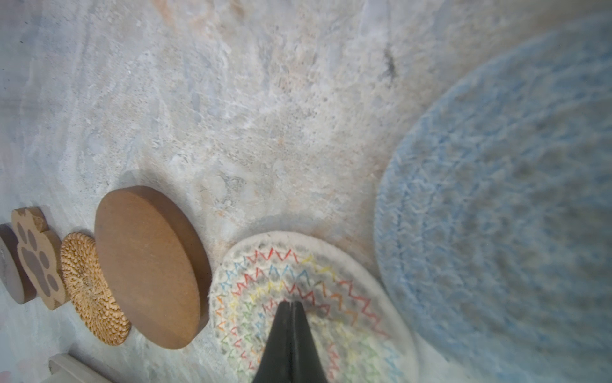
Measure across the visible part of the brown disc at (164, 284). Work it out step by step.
Physical size ≈ 10.1 cm
Opposite edges: (119, 189), (191, 340)
Apparent size = √((191 − 119)² + (340 − 189)²) = 167 px
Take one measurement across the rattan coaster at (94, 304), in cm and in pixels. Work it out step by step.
Physical size ≈ 10.7 cm
Opposite edges: (67, 235), (115, 345)
Apparent size = √((115 − 67)² + (345 − 235)²) = 120 px
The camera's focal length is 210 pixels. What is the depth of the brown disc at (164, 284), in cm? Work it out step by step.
Depth = focal length × physical size / apparent size = 210 × 10.1 / 167 = 12.7 cm
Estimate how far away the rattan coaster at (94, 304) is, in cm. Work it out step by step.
Depth = focal length × physical size / apparent size = 210 × 10.7 / 120 = 18.7 cm
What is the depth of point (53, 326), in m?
0.30
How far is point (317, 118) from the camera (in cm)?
8.5
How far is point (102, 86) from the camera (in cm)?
14.0
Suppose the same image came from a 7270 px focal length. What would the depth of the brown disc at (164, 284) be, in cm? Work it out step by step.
Depth = focal length × physical size / apparent size = 7270 × 10.1 / 167 = 439.7 cm
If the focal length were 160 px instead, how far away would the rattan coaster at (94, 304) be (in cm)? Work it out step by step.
Depth = focal length × physical size / apparent size = 160 × 10.7 / 120 = 14.3 cm
